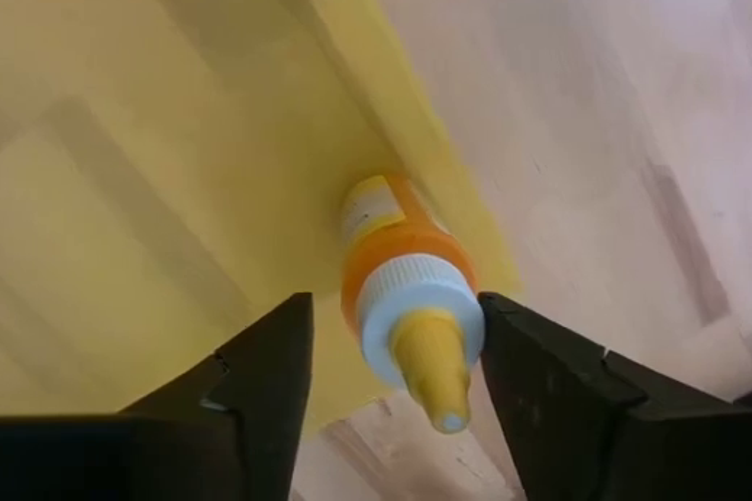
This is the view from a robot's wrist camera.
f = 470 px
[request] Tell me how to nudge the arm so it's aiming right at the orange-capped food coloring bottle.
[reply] Right by 0 millimeters / up by 7 millimeters.
